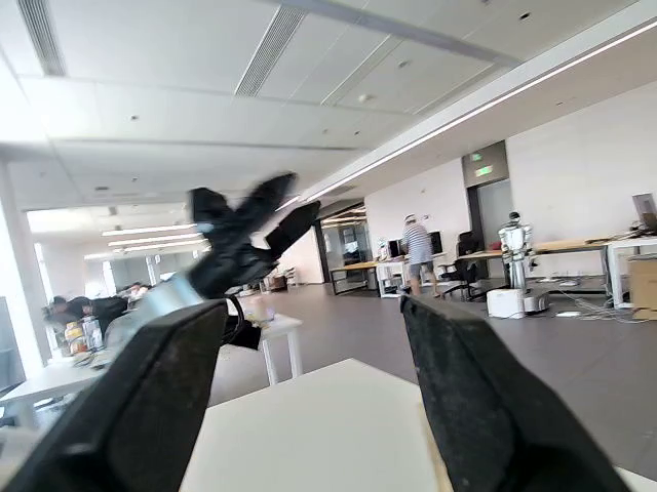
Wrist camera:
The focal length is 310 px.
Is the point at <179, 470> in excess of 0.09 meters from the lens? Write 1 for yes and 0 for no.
0
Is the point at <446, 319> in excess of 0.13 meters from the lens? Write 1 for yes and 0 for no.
0
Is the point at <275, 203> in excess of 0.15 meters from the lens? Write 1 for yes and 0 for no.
1
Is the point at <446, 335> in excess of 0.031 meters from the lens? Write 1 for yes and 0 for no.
1
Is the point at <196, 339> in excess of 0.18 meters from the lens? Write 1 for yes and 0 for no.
0
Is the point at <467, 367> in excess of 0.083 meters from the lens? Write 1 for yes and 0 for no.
0
